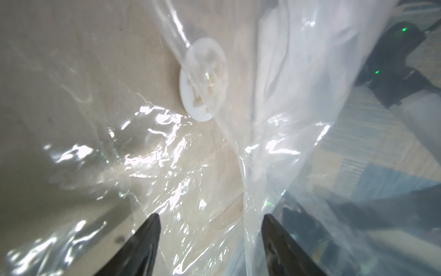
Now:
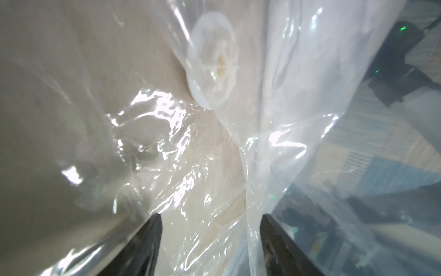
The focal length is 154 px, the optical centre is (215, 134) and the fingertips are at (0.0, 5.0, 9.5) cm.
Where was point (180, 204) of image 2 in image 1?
[176, 208]
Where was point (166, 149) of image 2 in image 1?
[162, 157]
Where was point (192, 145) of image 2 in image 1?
[186, 153]
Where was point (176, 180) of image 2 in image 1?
[171, 186]
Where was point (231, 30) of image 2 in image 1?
[221, 51]
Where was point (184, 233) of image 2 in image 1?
[180, 236]
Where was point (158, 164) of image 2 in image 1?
[155, 171]
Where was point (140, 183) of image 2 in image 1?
[138, 189]
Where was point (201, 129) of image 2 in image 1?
[195, 139]
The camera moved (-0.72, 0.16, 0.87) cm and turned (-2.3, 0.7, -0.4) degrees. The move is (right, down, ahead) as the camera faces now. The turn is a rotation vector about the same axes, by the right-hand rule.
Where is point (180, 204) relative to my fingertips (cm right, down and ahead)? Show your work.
Same point in image 1: (176, 208)
Lens distortion: small
With the camera's turn undone = (176, 208) rotated by (2.3, -0.7, 0.4) degrees = (174, 200)
Shift in x = 174 - 180 = -6 px, too small to triangulate
Depth by eye ≈ 12.0 cm
Right of the camera ≈ -2.7 cm
Down from the camera ≈ 5.1 cm
From the fingertips = (right, down, depth) - fingertips = (-2.7, 5.1, 12.0) - (0.0, 5.0, 9.5) = (-2.7, 0.1, 2.5) cm
If I closed now, would that point be between the fingertips? no
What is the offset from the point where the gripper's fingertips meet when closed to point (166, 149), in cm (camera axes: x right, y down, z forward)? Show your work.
Same point in image 1: (162, 157)
Lens distortion: small
With the camera's turn undone = (162, 157) rotated by (2.3, -0.7, 0.4) degrees = (160, 150)
Shift in x = 160 - 166 = -6 px, too small to triangulate
Depth by eye ≈ 9.4 cm
Right of the camera = (x - centre x) · depth / focal length = (166 - 215) · 9.4 / 154 = -3.0 cm
Down from the camera = (y - centre y) · depth / focal length = (149 - 134) · 9.4 / 154 = 0.9 cm
From the fingertips = (right, down, depth) - fingertips = (-3.0, 0.9, 9.4) - (0.0, 5.0, 9.5) = (-3.0, -4.1, -0.1) cm
If I closed now, would that point be between the fingertips? no
